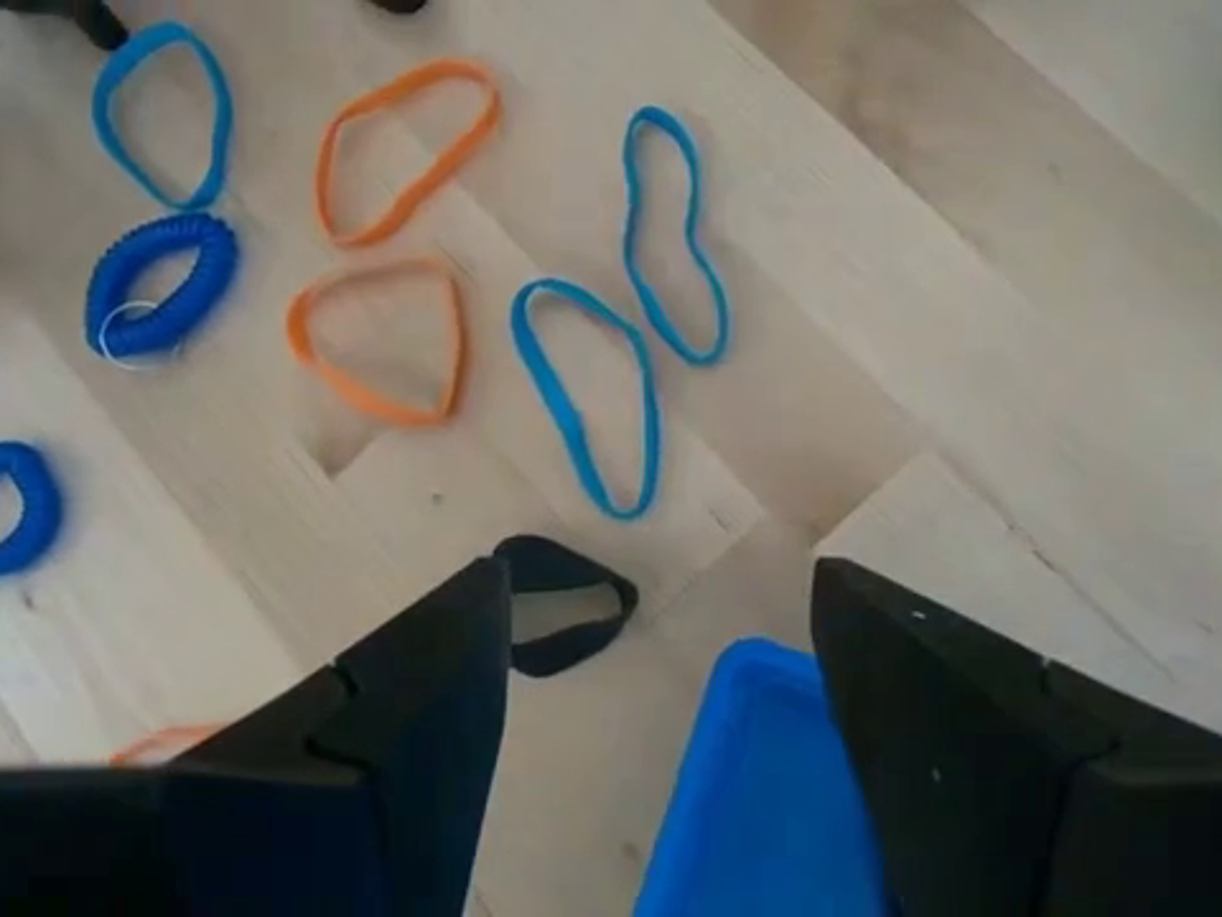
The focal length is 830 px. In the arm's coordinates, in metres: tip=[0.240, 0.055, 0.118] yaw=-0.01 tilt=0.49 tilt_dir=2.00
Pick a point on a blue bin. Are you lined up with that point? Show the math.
Blue bin: at (765, 775)
Where the gripper would land: (734, 555)
Offset right in the image ≈ 0.009 m
Offset up in the image ≈ -0.061 m
Image right, in the arm's axes = (cos(yaw), sin(yaw)) = (cos(-0.01), sin(-0.01)) = (1.000, -0.010)
Image up, in the arm's axes = (-sin(yaw), cos(yaw)) = (0.010, 1.000)
Move = offset right · image right + offset up · image up = 0.009 · (1.000, -0.010) + (-0.061) · (0.010, 1.000) = (0.008, -0.061) m
New position = tip + move = (0.240, 0.055) + (0.008, -0.061) = (0.248, -0.006) m
Distance to move = √(0.008² + (-0.061)²) = 0.062 m
Lined up (within 0.02 m)? 0.062 ≥ 0.02, so no
